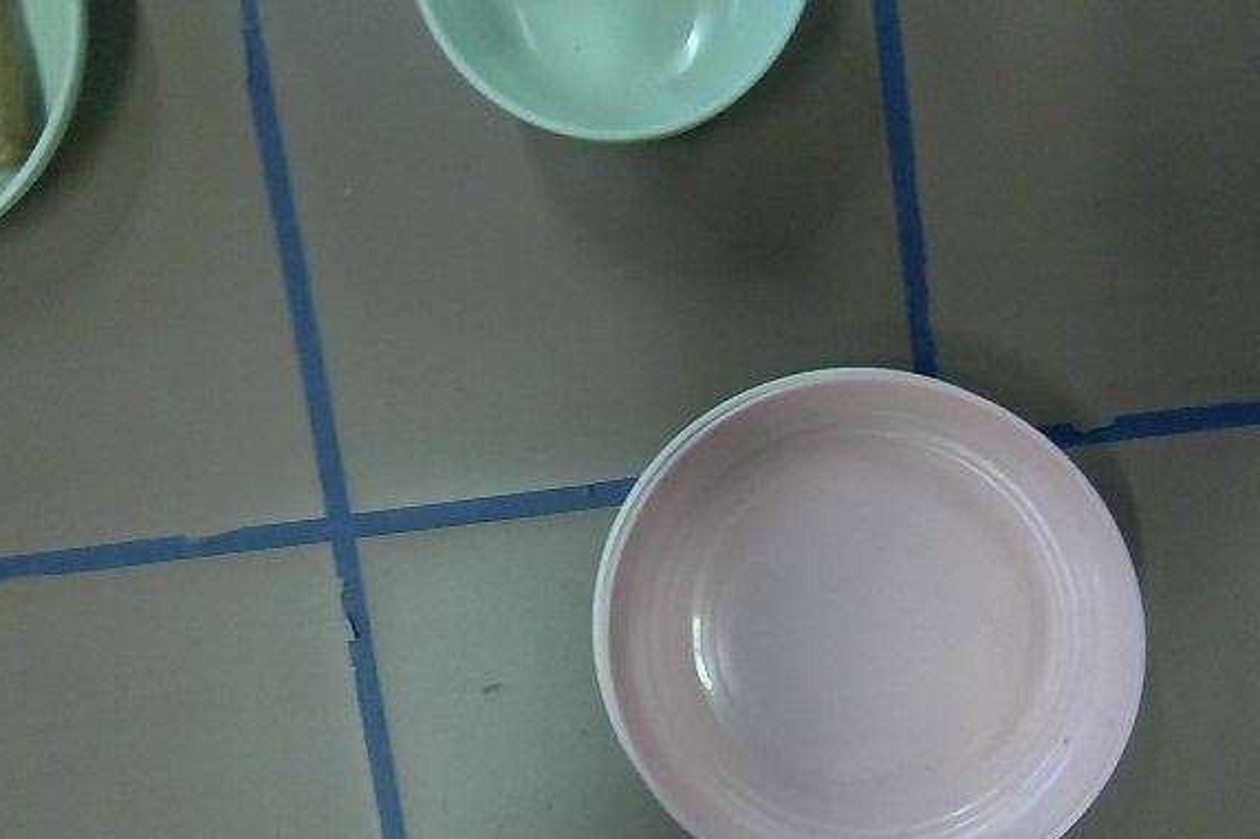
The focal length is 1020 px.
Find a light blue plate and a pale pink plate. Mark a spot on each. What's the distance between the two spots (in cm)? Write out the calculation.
Light blue plate: pixel (580, 67), depth ≈ 40.2 cm
Pale pink plate: pixel (869, 639), depth ≈ 43.1 cm
Gap in the image plane ≈ 25.8 cm
Depth gap = 43.1 − 40.2 = 2.9 cm
Straight-line distance = √(gap in the image plane² + depth gap²) = √(25.8² + 2.9²) = 26.0 cm
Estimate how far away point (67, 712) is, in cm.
44.7
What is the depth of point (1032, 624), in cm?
42.7
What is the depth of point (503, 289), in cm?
42.4
